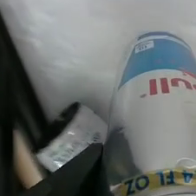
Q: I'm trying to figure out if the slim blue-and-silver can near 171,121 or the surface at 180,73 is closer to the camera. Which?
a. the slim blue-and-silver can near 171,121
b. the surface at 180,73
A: a
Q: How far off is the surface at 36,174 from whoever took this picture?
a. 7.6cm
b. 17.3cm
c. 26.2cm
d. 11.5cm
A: c
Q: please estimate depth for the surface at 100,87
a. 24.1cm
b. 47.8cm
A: a
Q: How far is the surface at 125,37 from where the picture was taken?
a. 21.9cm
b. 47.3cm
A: a
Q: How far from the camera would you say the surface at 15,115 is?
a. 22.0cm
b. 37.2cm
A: a
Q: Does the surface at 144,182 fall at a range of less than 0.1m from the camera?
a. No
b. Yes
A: b
